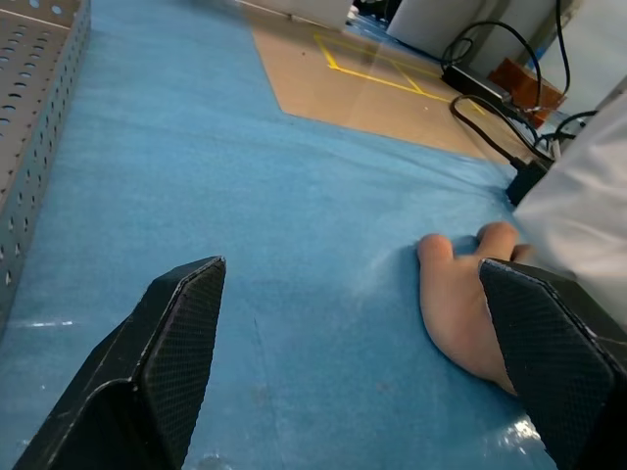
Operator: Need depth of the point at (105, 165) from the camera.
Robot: roughly 22.3 cm
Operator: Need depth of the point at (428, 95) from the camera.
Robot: roughly 61.5 cm
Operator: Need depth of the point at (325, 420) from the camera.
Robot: roughly 16.7 cm
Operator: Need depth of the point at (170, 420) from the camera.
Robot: roughly 6.6 cm
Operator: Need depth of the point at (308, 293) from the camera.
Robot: roughly 21.7 cm
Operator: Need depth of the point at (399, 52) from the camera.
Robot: roughly 75.0 cm
